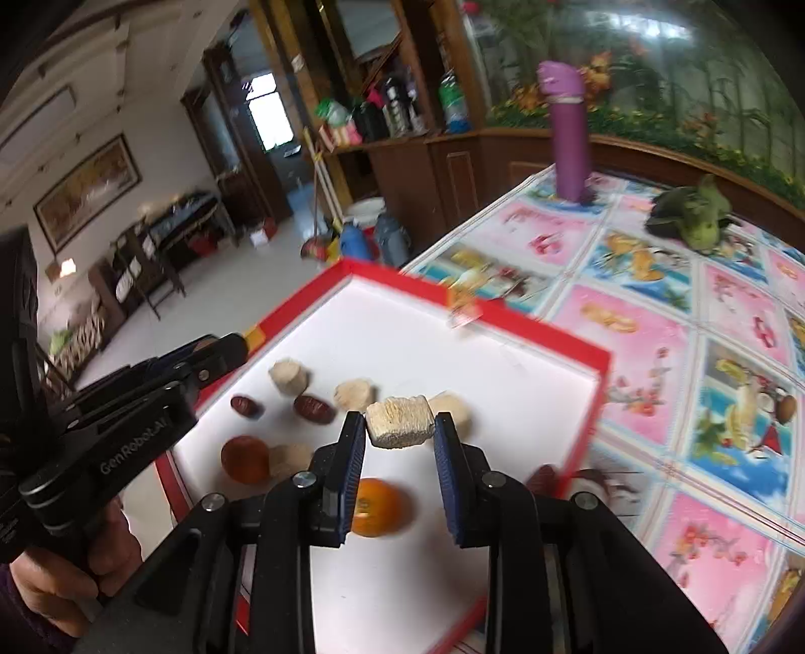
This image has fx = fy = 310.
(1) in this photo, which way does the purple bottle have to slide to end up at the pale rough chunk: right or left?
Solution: Left
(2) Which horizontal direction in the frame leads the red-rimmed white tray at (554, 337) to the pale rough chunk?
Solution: Left
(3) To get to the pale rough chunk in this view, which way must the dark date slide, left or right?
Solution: Left
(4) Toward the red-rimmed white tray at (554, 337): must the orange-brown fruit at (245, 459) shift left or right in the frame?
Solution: Right
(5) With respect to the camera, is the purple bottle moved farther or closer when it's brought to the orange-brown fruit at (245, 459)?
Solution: Closer
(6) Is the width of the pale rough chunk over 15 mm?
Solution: Yes
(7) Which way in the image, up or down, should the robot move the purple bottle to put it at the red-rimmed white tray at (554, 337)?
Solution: Down
